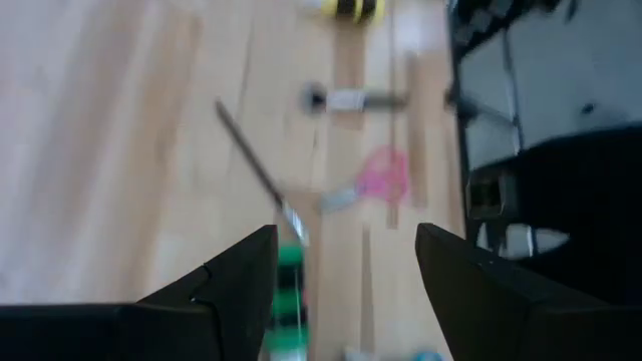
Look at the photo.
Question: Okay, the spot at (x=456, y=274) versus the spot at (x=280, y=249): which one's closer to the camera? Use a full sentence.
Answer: Between the spot at (x=456, y=274) and the spot at (x=280, y=249), the one closer to the camera is the spot at (x=456, y=274).

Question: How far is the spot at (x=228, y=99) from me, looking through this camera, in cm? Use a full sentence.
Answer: The spot at (x=228, y=99) is at a depth of 29.0 centimetres.

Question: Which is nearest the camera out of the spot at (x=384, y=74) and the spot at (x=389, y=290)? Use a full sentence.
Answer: Between the spot at (x=384, y=74) and the spot at (x=389, y=290), the one more in the foreground is the spot at (x=389, y=290).

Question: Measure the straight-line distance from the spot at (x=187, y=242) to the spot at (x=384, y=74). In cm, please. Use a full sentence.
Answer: The distance separating the spot at (x=187, y=242) and the spot at (x=384, y=74) is roughly 28.8 centimetres.

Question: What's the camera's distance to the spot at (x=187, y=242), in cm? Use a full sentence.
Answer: Looking through the camera, the spot at (x=187, y=242) is about 24.5 centimetres away.

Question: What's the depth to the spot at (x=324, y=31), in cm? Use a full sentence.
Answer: The distance between the lens and the spot at (x=324, y=31) is 36.3 centimetres.

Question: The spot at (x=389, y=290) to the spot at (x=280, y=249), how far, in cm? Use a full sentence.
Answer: A straight line from the spot at (x=389, y=290) to the spot at (x=280, y=249) would be 13.0 centimetres long.

